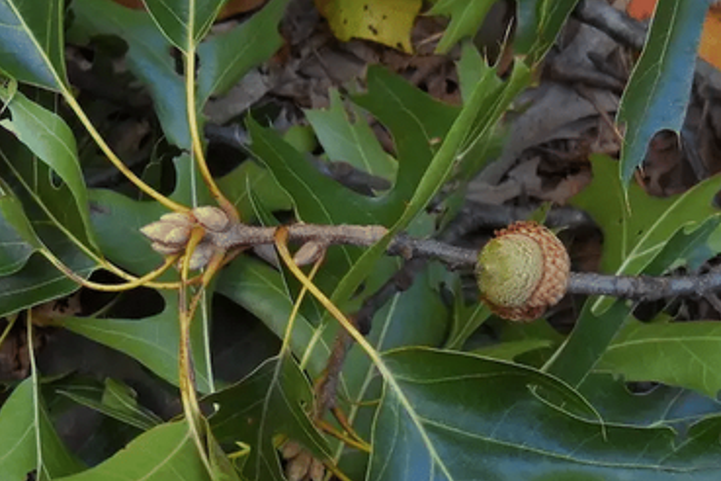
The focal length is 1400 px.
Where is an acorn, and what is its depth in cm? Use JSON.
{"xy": [522, 272], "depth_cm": 20.1}
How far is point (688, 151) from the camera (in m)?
0.281
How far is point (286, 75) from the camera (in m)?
0.298
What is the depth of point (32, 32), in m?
0.219
